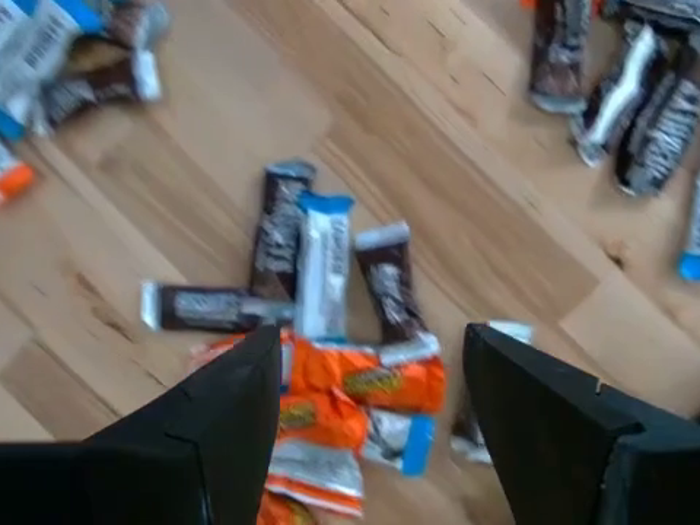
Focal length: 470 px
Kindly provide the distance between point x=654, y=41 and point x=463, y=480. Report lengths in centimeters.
26.0 centimeters or so.
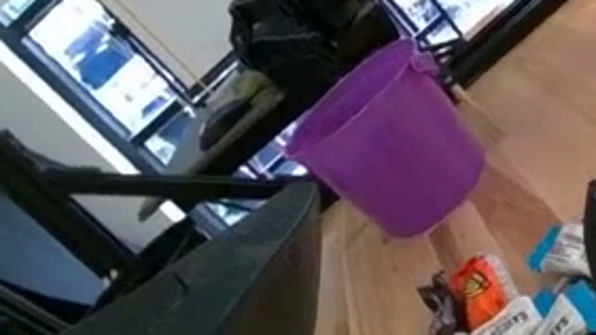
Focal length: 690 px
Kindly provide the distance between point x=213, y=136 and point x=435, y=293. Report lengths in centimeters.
94.3 centimeters or so.
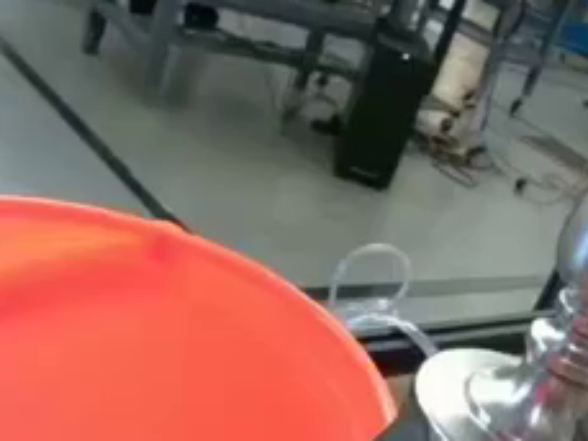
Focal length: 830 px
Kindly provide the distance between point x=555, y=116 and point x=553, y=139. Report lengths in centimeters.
13.8 centimeters or so.
